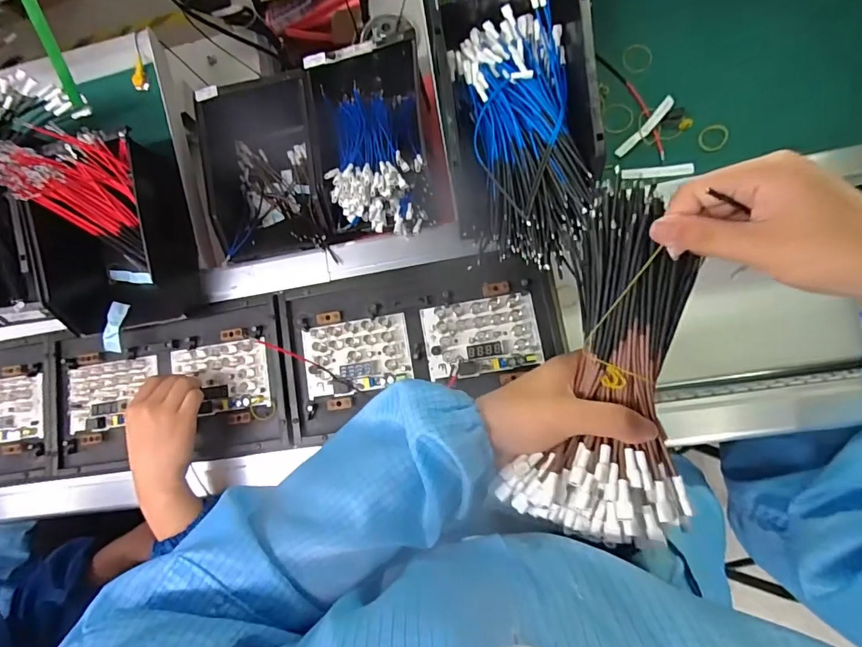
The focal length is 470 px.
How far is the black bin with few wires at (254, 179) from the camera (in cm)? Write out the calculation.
Endpoints: (246, 81), (274, 256)
True size ≈ 25.4 cm
Size in the image = √((274 − 246)² + (256 − 81)²) = 177 px
Distance from the camera = focal length × true size ÷ size in the image = 470 × 25.4 ÷ 177 = 67.4 cm
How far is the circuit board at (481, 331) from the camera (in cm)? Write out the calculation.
Endpoints: (425, 347), (538, 328)
True size ≈ 13.9 cm
Size in the image = √((538 − 425)² + (347 − 328)²) = 115 px
Distance from the camera = focal length × true size ÷ size in the image = 470 × 13.9 ÷ 115 = 56.8 cm
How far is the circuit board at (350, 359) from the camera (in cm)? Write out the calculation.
Endpoints: (304, 365), (410, 347)
True size ≈ 13.5 cm
Size in the image = √((410 − 304)² + (365 − 347)²) = 108 px
Distance from the camera = focal length × true size ÷ size in the image = 470 × 13.5 ÷ 108 = 58.8 cm
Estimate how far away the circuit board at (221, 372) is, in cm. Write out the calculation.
Endpoints: (171, 372), (267, 361)
True size ≈ 12.8 cm
Size in the image = √((267 − 171)² + (372 − 361)²) = 97 px
Distance from the camera = focal length × true size ÷ size in the image = 470 × 12.8 ÷ 97 = 62.0 cm
